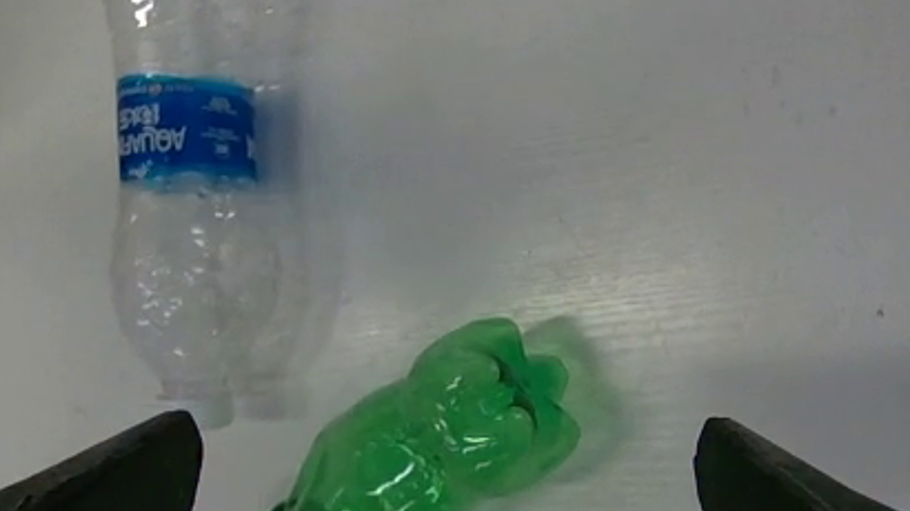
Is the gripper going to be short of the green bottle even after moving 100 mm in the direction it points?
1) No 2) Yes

1

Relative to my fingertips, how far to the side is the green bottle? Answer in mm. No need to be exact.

4 mm to the right.

